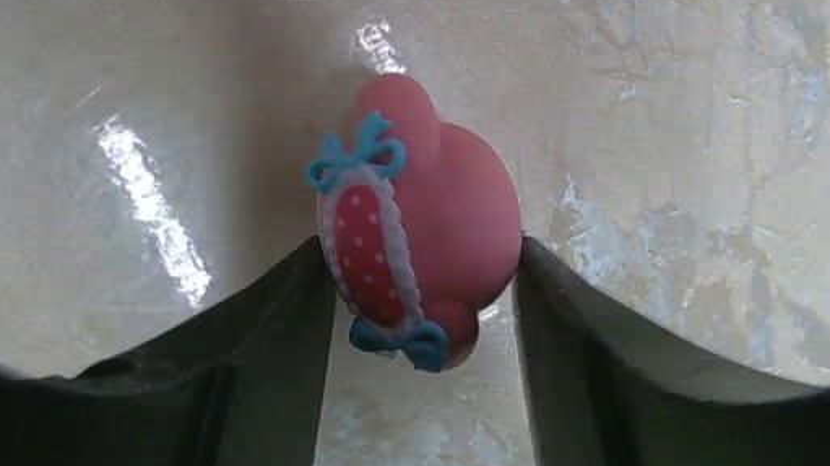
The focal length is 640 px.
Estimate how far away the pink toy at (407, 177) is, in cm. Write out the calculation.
True size ~ 5.9 cm
Edges: (378, 76), (460, 362)
Apparent size = sqrt((460 - 378)**2 + (362 - 76)**2) = 298 px
Depth = focal length * true size / apparent size = 640 * 5.9 / 298 = 12.7 cm
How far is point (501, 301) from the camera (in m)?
0.176
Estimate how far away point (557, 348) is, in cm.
9.6
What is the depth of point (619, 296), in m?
0.183
